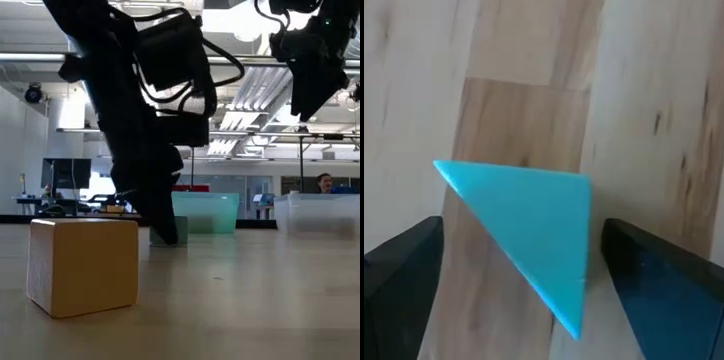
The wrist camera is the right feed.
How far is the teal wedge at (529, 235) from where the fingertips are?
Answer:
approximately 1.2 in
